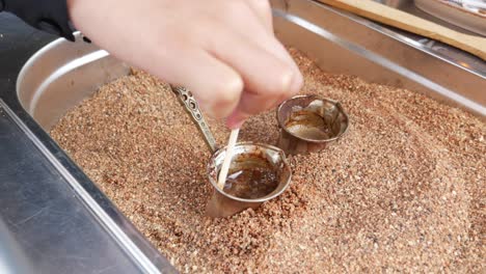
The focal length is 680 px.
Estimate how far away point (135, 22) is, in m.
0.381
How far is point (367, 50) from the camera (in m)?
0.713
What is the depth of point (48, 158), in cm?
48.1
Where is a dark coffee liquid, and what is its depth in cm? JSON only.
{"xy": [251, 183], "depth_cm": 54.4}
